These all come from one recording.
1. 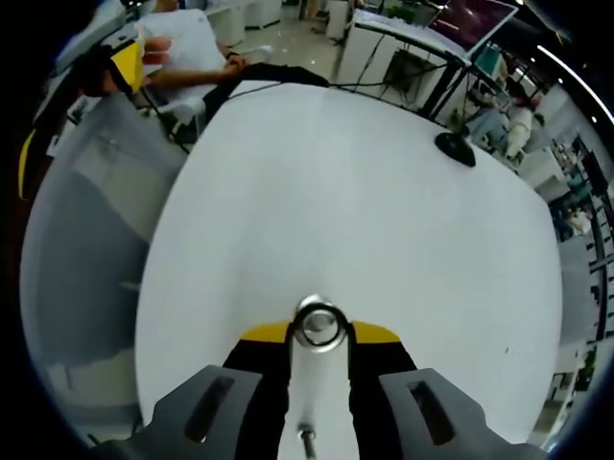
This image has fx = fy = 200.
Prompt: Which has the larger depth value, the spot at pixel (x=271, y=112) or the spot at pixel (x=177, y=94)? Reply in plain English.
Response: The spot at pixel (x=177, y=94).

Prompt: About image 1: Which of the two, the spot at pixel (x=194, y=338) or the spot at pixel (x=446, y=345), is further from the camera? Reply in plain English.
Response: The spot at pixel (x=446, y=345), by depth.

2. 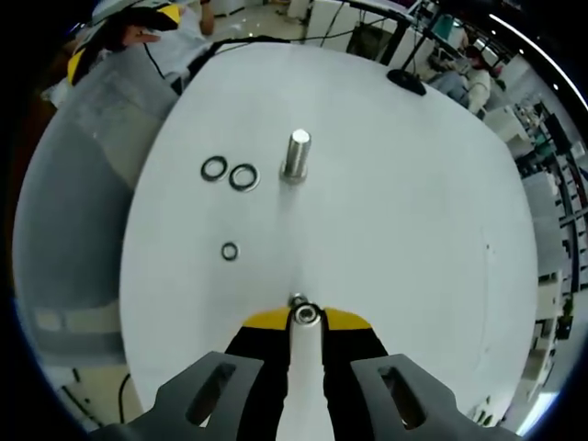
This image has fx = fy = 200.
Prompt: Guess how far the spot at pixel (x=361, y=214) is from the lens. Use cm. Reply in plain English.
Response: Roughly 21.7cm.

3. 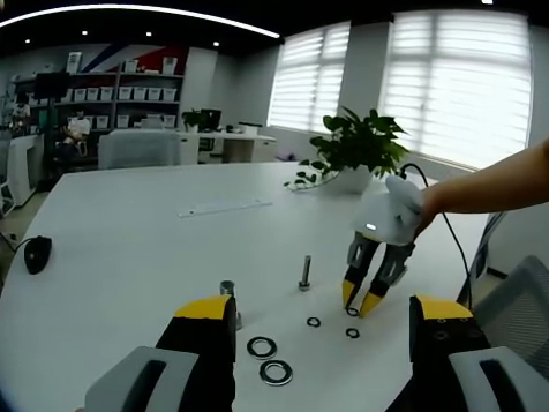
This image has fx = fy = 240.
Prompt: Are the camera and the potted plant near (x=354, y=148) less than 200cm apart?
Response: yes

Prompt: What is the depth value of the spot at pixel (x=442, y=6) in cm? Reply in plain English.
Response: That's 158.8cm.

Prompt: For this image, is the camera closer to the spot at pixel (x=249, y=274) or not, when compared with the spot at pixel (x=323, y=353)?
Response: no

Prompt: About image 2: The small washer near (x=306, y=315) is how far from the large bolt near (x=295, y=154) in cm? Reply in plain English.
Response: Just about 13.5cm.

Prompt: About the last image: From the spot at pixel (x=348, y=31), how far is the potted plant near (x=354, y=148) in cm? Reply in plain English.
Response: Approximately 310.6cm.

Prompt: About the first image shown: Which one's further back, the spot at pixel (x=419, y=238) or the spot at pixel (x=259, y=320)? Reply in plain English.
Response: The spot at pixel (x=419, y=238) is more distant.

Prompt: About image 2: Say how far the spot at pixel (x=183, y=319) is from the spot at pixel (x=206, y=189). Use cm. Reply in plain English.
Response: ~14.5cm

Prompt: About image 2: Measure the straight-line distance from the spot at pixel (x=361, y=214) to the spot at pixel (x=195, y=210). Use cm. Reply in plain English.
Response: approx 18.7cm

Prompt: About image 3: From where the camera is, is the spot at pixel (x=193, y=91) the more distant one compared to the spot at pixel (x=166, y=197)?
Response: yes

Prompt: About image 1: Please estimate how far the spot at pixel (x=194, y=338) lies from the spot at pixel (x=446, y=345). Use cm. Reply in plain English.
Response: About 30.5cm.

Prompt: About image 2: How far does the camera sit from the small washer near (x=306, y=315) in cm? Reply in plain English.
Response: I'd estimate 11.6cm.

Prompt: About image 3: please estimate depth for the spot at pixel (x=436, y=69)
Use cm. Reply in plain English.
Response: 191.0cm.

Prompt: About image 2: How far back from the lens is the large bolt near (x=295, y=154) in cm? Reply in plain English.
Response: Roughly 17.2cm from the viewpoint.

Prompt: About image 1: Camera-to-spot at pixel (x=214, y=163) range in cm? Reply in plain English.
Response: Depth: 24.4cm.

